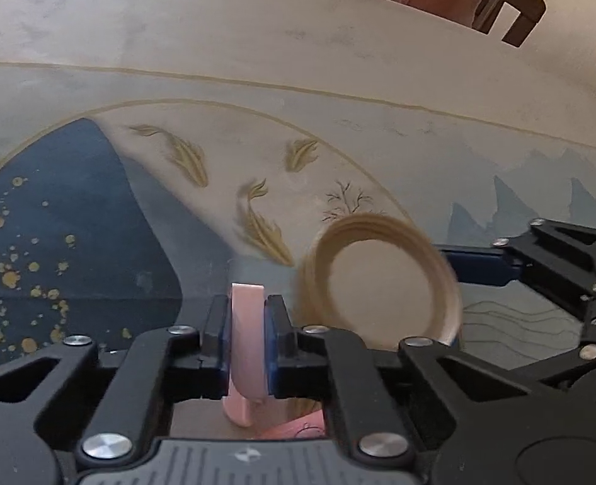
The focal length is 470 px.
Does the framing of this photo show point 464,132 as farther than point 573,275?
Yes

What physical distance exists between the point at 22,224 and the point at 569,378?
8.66 inches

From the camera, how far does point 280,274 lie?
0.217 metres

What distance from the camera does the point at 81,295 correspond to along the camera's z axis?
174 mm

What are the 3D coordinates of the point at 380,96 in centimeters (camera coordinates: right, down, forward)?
(6.2, -10.6, 33.4)

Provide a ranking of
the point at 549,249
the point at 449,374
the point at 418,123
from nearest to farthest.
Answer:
the point at 449,374 < the point at 549,249 < the point at 418,123

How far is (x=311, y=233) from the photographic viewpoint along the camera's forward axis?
238 mm

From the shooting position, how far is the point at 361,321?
0.640ft

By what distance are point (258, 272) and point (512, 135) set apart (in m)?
0.297

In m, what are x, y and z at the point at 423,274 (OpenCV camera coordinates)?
(0.058, 0.016, 0.216)

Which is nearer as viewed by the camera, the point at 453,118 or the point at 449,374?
the point at 449,374

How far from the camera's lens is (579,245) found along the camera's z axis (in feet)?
0.636

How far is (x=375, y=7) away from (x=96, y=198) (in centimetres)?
35.9

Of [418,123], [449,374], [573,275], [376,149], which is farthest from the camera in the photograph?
[418,123]

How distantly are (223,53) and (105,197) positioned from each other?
0.473 ft

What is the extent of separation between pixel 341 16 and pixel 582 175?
28.7cm

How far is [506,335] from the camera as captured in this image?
0.253 meters

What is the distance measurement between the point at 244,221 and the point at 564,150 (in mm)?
372

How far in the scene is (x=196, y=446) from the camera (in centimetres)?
6.1

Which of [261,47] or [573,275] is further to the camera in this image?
[261,47]

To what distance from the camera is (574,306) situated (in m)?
0.177

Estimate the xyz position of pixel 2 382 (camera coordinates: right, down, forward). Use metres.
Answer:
(-0.053, 0.027, 0.072)

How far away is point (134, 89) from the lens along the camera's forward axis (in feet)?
0.801
